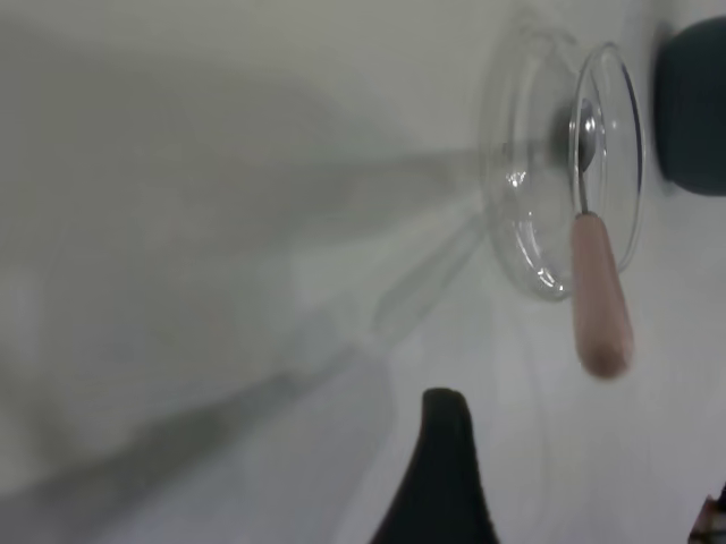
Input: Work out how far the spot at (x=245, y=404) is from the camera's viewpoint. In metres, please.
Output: 0.132 m.
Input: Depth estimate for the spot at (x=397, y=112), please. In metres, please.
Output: 0.173 m.
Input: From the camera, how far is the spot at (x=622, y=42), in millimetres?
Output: 319 mm.
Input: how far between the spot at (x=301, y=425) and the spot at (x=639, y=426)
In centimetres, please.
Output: 26.7 cm.
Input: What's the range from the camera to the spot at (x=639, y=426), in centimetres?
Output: 36.0 cm.
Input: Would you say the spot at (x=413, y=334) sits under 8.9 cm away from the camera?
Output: No.
